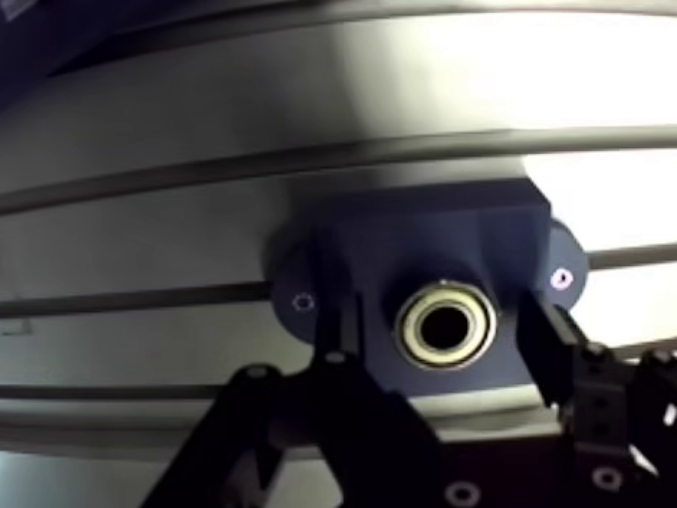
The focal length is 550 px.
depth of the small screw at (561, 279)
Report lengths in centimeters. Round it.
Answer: Around 19 centimeters
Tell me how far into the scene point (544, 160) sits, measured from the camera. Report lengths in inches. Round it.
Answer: Around 7 inches
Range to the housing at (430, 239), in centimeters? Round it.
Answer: Around 17 centimeters
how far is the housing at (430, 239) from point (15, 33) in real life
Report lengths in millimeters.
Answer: Around 160 millimeters
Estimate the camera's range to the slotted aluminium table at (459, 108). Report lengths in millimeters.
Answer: Around 175 millimeters
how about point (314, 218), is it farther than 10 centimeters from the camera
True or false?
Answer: True
